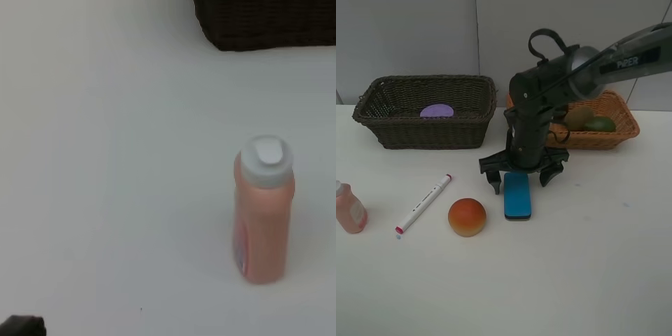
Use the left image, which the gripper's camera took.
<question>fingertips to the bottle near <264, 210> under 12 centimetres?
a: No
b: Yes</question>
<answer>a: No</answer>
